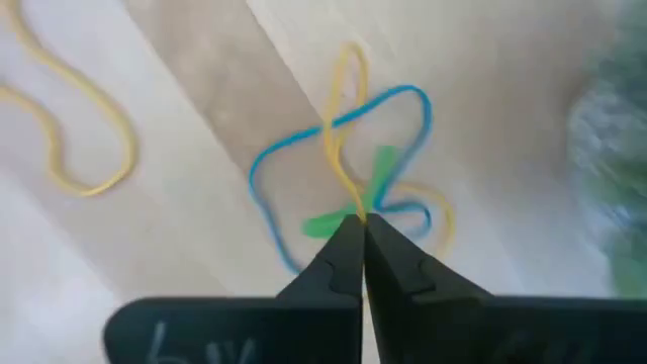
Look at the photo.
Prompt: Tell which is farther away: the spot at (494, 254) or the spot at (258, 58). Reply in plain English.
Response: Ranking the spot at (494, 254) and the spot at (258, 58) by depth, the farther comes out as the spot at (494, 254).

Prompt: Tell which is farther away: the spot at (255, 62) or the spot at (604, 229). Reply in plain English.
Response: Ranking the spot at (255, 62) and the spot at (604, 229) by depth, the farther comes out as the spot at (604, 229).

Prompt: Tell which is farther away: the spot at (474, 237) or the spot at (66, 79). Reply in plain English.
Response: Ranking the spot at (474, 237) and the spot at (66, 79) by depth, the farther comes out as the spot at (474, 237).

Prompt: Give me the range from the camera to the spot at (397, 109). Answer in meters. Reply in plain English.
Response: In camera coordinates, the spot at (397, 109) has a depth of 0.162m.

